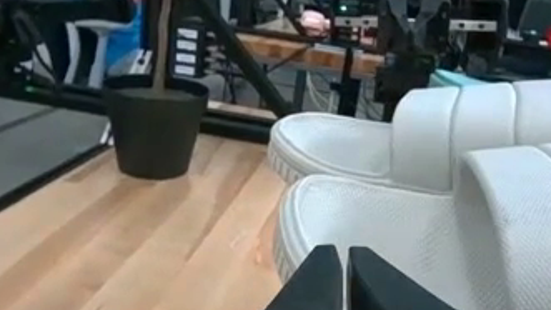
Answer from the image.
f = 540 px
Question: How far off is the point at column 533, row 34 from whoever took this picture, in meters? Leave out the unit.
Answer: 4.110

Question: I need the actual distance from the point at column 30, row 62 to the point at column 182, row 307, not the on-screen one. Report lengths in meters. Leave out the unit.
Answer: 0.615

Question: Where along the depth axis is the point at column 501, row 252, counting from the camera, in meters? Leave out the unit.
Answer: 0.124

